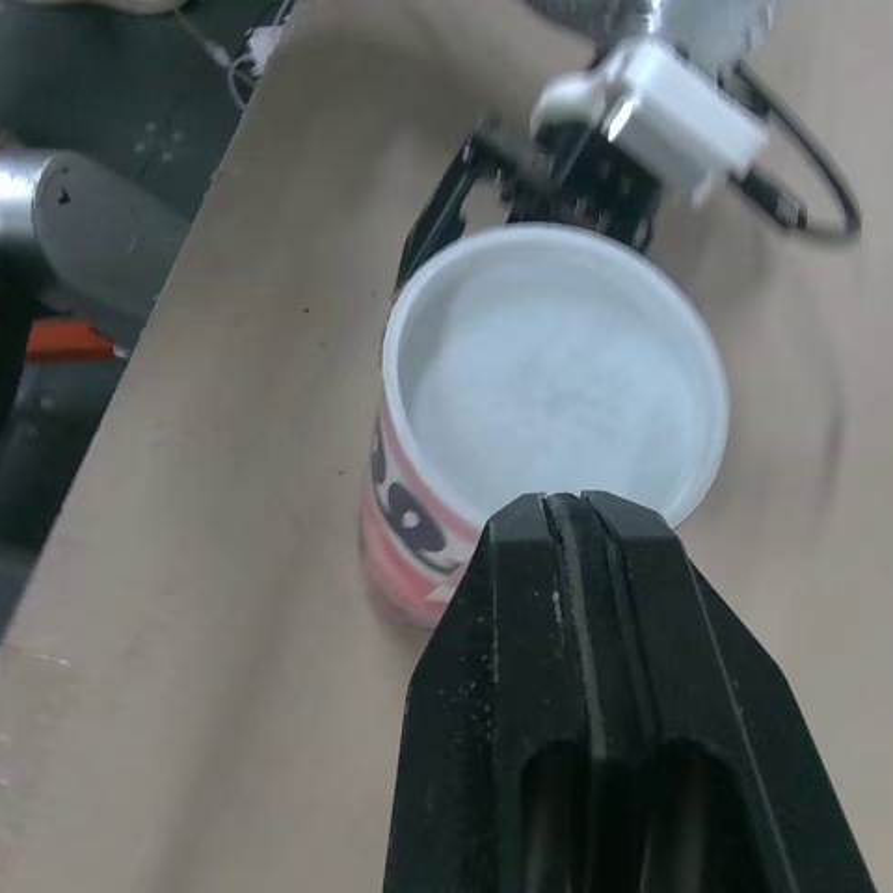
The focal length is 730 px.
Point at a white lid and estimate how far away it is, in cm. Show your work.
Pixel: (549, 363)
Opposite edges: (383, 373), (724, 376)
Size in pixels = √((724 - 383)² + (376 - 373)²) = 341 px
Physical size ≈ 7.0 cm
Distance from the camera = focal length · physical size / size in pixels = 730 · 7.0 / 341 = 15.0 cm
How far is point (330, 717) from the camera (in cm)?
23.6
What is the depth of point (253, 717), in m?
0.231
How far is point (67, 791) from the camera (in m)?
0.212
